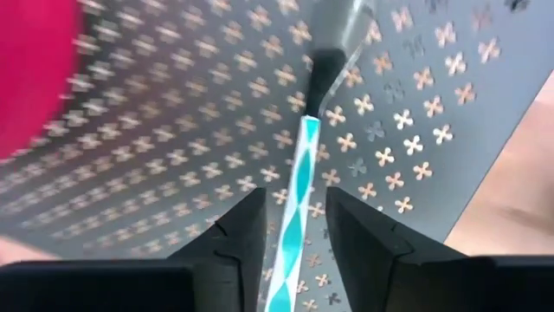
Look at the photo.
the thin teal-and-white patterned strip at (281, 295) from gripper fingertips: 51 millimetres
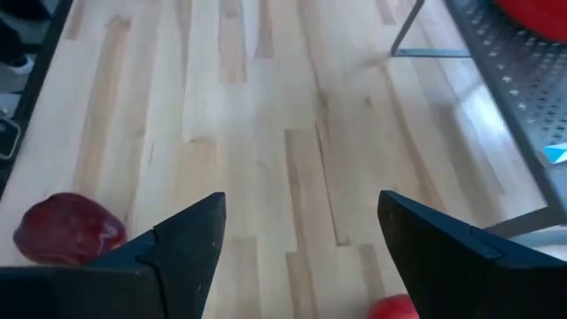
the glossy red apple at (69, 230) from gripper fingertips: 244 millimetres
